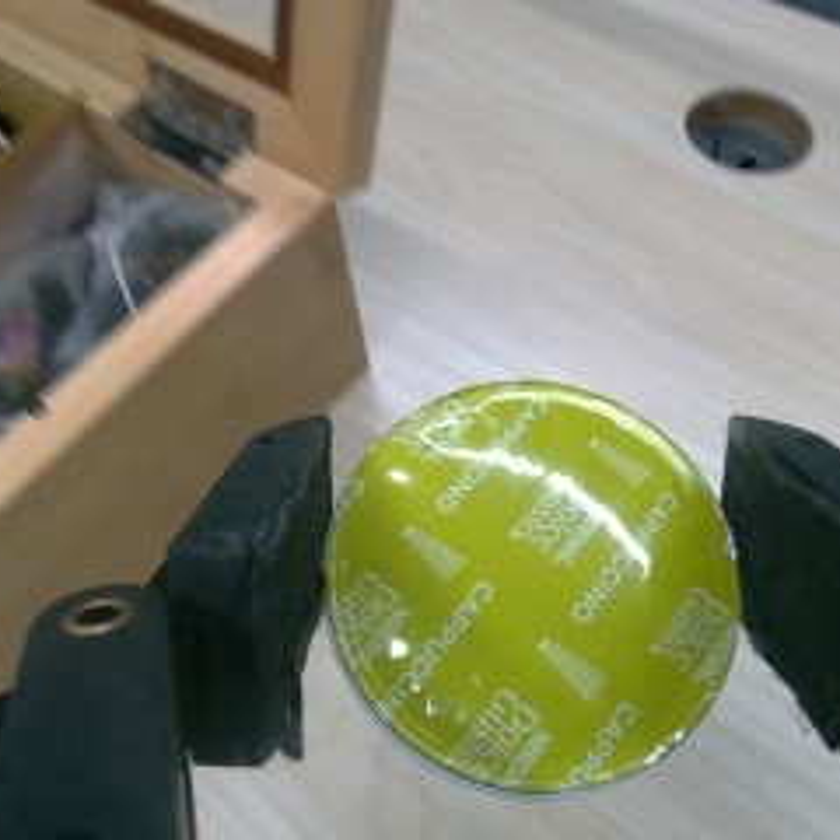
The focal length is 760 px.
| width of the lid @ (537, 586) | 4.4 centimetres |
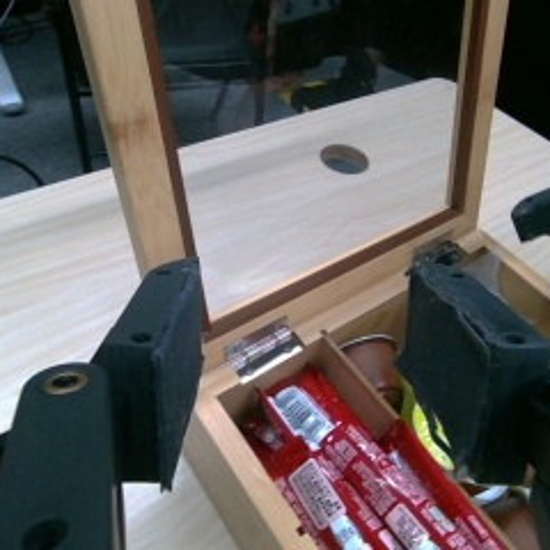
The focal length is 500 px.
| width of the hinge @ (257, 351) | 1.9 centimetres |
